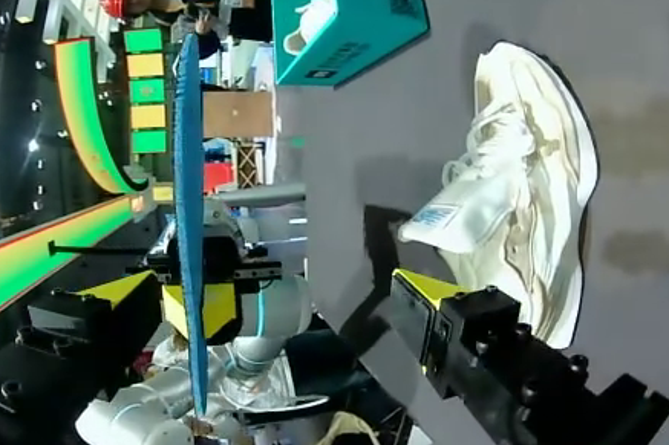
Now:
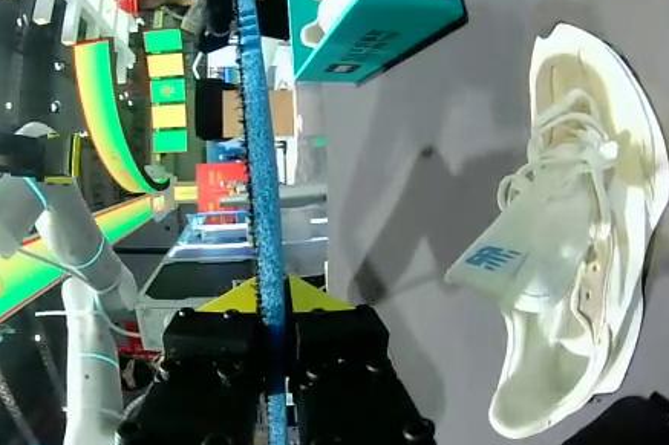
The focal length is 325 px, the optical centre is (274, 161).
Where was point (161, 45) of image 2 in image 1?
[141, 44]
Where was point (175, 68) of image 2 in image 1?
[154, 68]
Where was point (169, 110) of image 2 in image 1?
[148, 111]
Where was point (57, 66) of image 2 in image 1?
[38, 65]
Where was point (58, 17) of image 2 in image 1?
[41, 15]
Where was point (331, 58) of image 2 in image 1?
[311, 65]
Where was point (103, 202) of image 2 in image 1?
[82, 203]
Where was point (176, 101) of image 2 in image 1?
[156, 101]
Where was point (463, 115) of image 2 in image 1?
[425, 116]
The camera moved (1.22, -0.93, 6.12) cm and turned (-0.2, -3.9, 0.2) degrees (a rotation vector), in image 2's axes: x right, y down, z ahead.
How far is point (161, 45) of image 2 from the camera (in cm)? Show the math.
Match in image 1: (141, 44)
Lens distortion: too large to triangulate
Depth by eye ≈ 714.5 cm
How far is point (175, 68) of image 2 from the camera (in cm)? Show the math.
Match in image 1: (154, 68)
Lens distortion: too large to triangulate
Depth by eye ≈ 730.8 cm
